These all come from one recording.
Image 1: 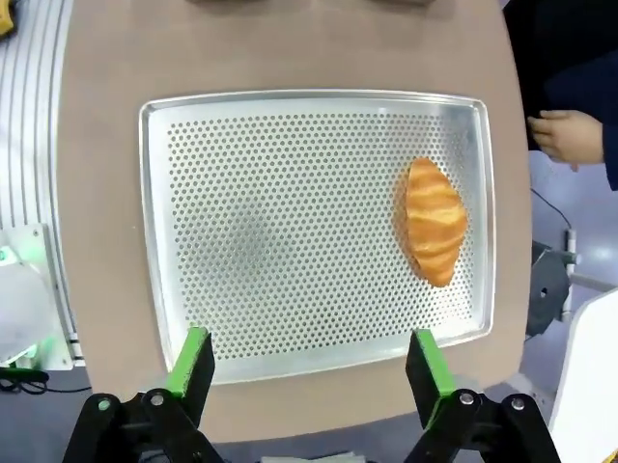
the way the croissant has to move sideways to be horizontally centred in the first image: left.
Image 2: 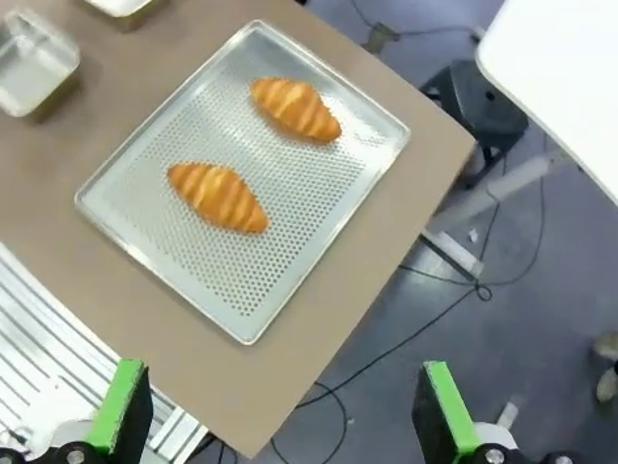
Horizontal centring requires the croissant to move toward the right.
